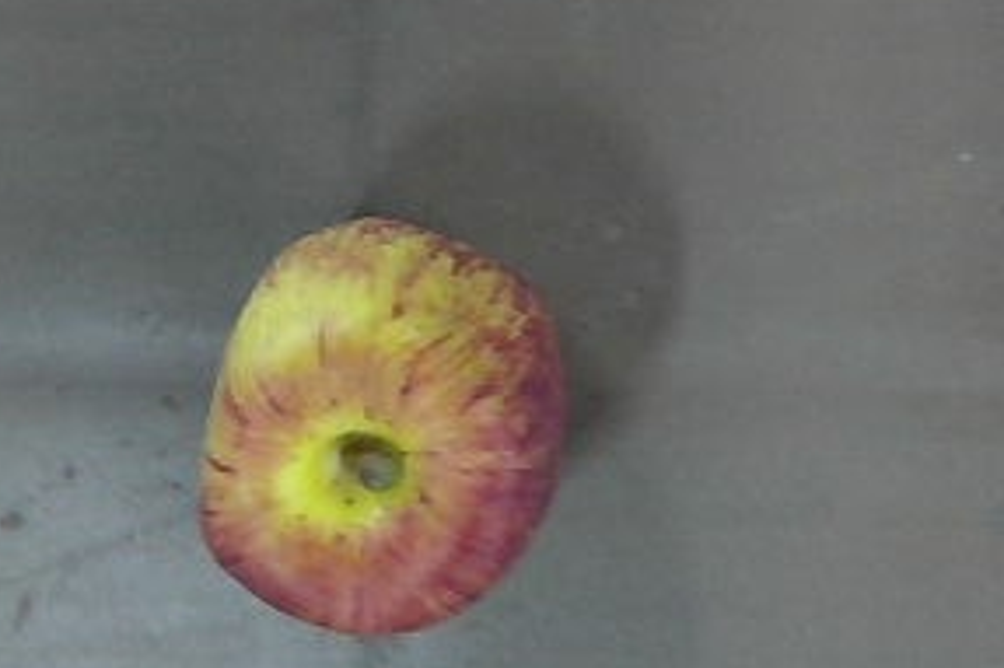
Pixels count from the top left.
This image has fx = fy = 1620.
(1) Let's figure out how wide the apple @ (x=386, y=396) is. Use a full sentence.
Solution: Edge to edge, the apple @ (x=386, y=396) spans 0.058 m.
